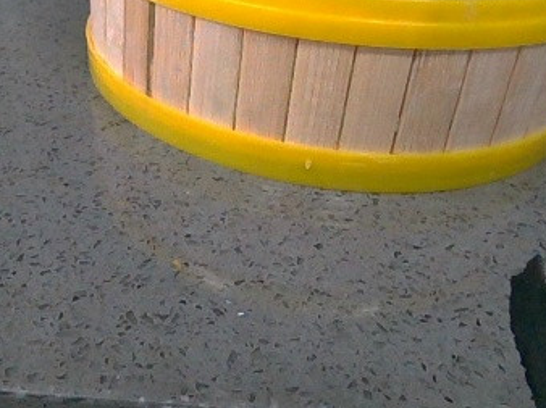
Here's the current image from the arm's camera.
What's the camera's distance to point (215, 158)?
8.9 inches.
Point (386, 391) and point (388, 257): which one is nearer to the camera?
Point (386, 391).
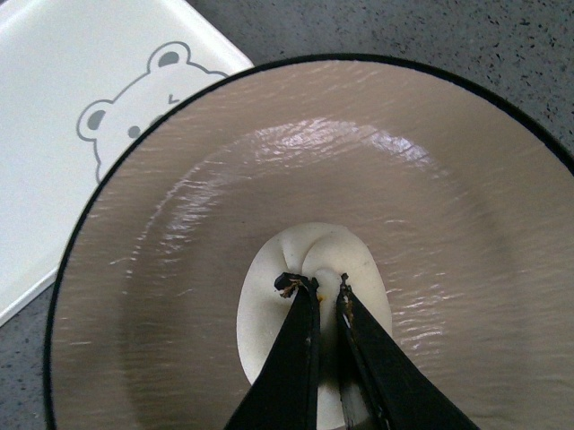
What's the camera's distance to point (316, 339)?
2.9 inches.
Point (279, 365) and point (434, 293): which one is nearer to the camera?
Point (279, 365).
